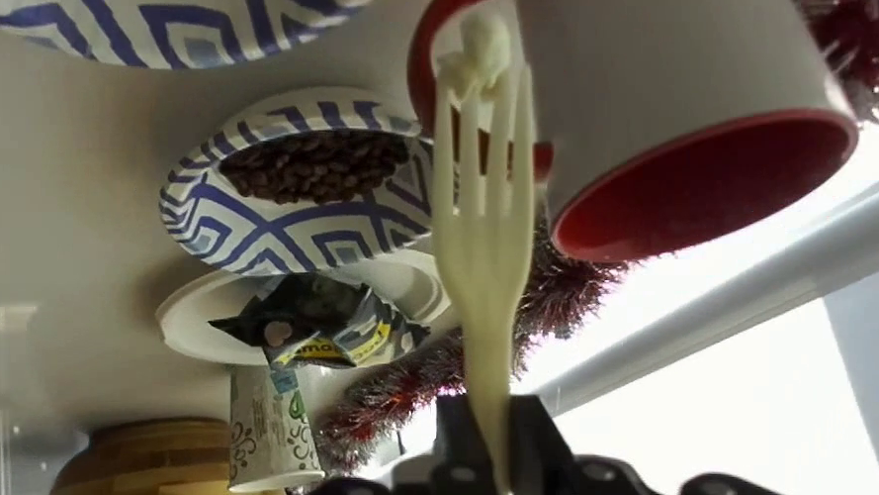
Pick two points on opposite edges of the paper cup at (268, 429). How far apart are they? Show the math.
Physical size ≈ 7.1 cm
Opposite edges: (230, 429), (309, 429)
Apparent size = 309 - 230 = 79 px
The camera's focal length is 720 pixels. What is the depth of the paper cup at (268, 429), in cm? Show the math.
Depth = focal length × physical size / apparent size = 720 × 7.1 / 79 = 64.7 cm
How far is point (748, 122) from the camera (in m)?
0.186
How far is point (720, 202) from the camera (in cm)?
24.8
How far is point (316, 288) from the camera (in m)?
0.444
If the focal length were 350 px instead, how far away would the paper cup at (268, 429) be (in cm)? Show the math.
Depth = focal length × physical size / apparent size = 350 × 7.1 / 79 = 31.5 cm
